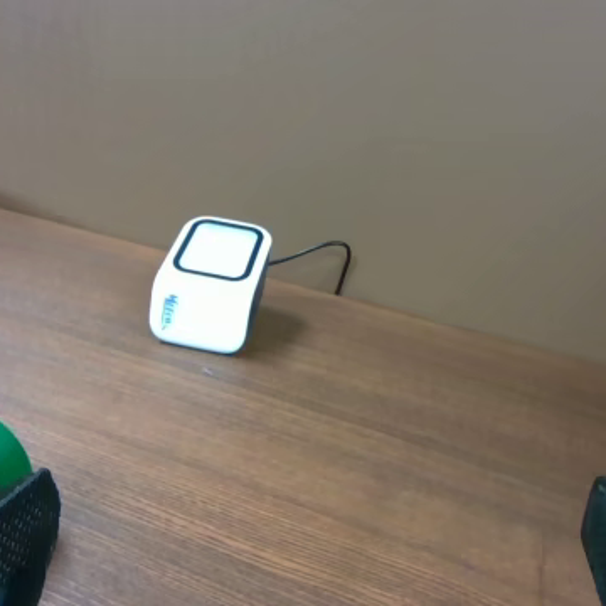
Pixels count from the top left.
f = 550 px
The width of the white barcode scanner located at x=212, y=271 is 9.2 centimeters.
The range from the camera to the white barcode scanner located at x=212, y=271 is 49.6 centimeters.
